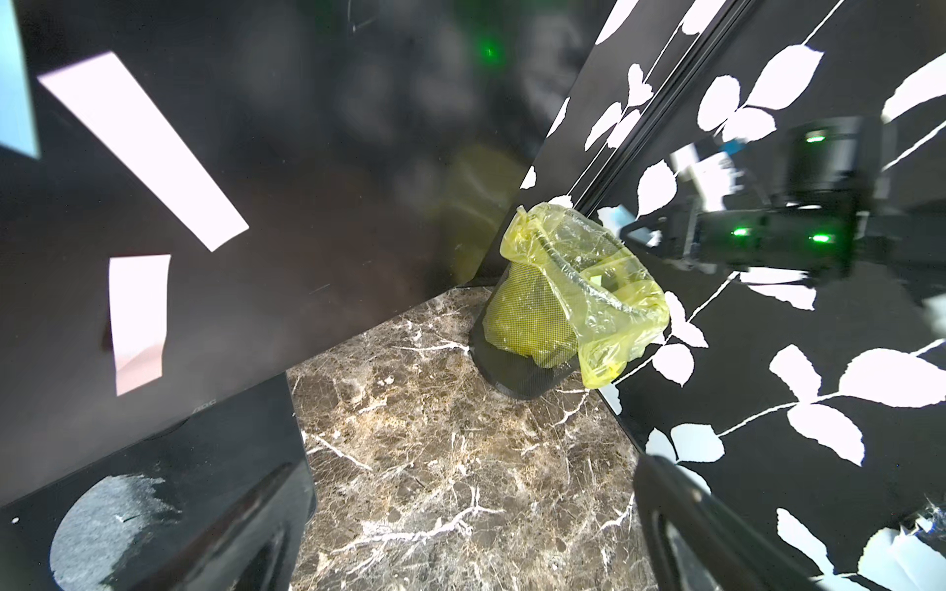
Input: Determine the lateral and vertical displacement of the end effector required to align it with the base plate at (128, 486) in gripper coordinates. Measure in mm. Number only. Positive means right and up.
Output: -317, -208
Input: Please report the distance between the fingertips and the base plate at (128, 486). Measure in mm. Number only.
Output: 403
